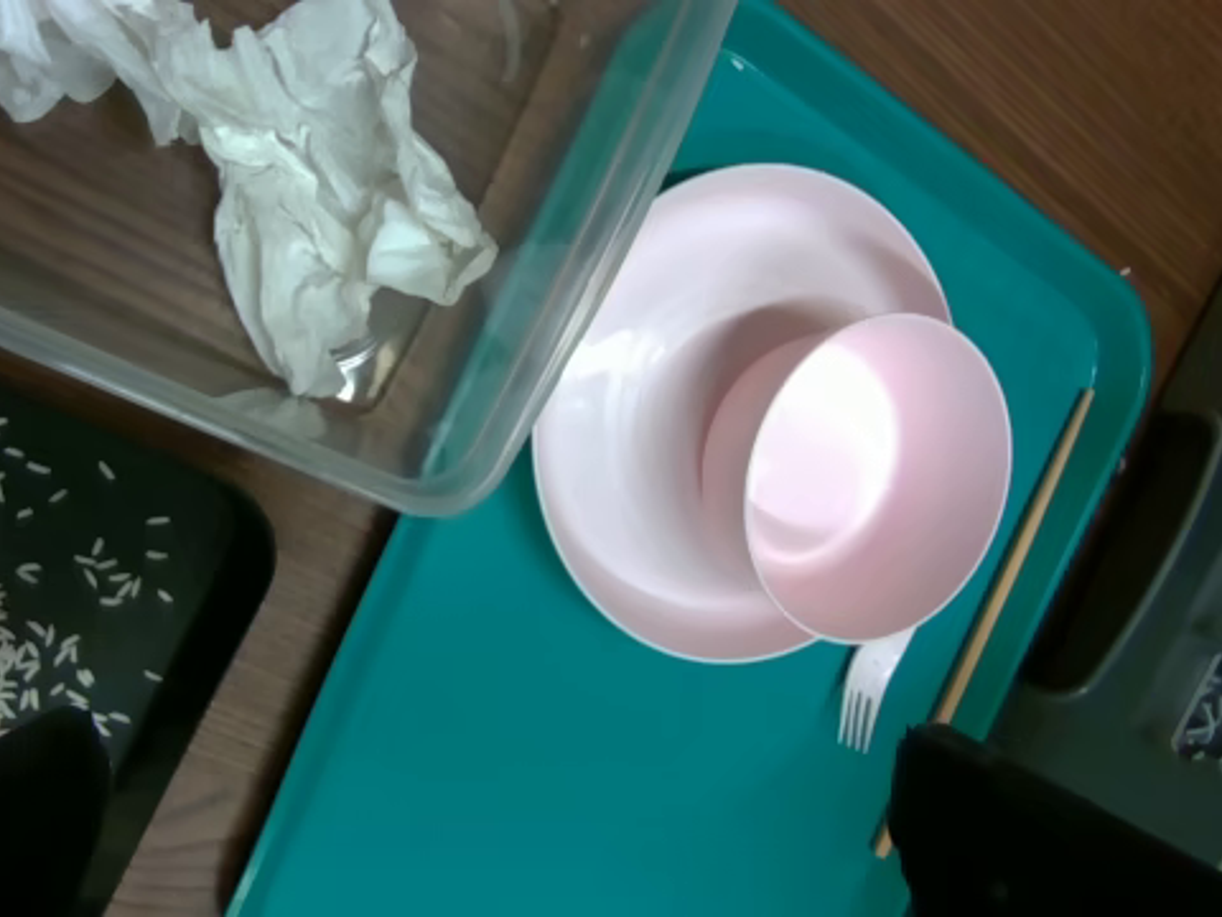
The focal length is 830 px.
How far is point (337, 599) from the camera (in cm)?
29.2
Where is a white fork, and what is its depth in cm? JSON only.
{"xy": [874, 671], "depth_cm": 36.5}
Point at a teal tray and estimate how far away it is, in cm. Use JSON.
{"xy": [540, 773], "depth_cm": 32.8}
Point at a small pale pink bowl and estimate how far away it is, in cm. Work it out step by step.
Location: (864, 431)
Opposite edges: (715, 530), (1010, 432)
Apparent span = √((1010 − 715)² + (530 − 432)²) = 311 px
Actual span ≈ 11.7 cm
Depth = focal length × actual span ÷ apparent span = 830 × 11.7 ÷ 311 = 31.2 cm
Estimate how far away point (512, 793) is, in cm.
32.5
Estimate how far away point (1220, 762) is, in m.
0.33
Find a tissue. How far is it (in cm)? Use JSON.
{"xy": [350, 220], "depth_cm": 25.8}
